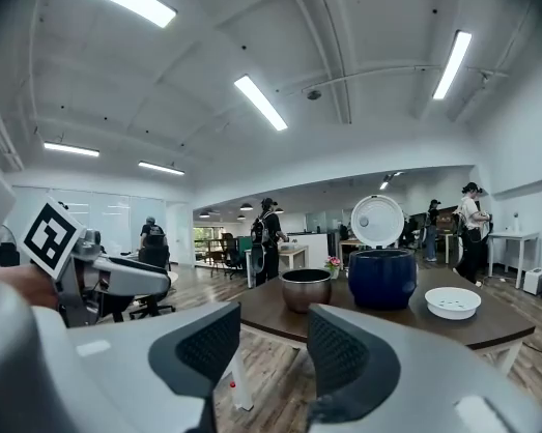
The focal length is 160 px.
The camera is separated from the spot at <280, 315> by 1.8 feet.
Measured in 3D, the distance from the spot at <224, 273> to the spot at <280, 315> is 12.8 feet.
The distance from the camera to the spot at <366, 192> comes out to 15.4 feet.
The distance from the camera to the spot at <302, 84> is 7.4 feet.
The camera sees the spot at <212, 192> at a depth of 16.1 feet.
Seen from the camera, the spot at <224, 273> lies at a depth of 13.1 feet.
